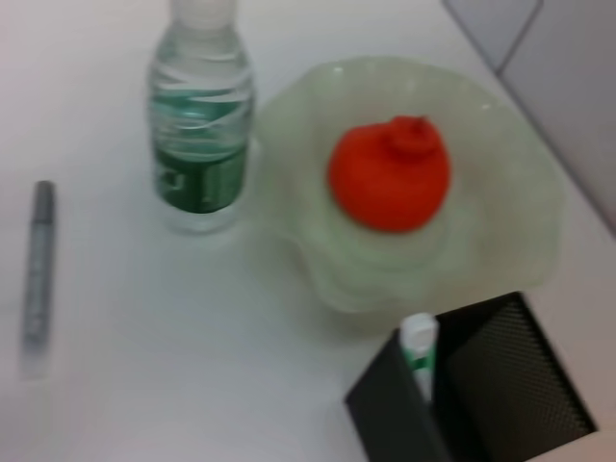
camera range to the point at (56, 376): 0.339m.
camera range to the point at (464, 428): 0.358m.
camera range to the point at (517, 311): 0.295m.
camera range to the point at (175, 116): 0.315m.
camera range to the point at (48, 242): 0.373m.
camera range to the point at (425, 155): 0.398m.
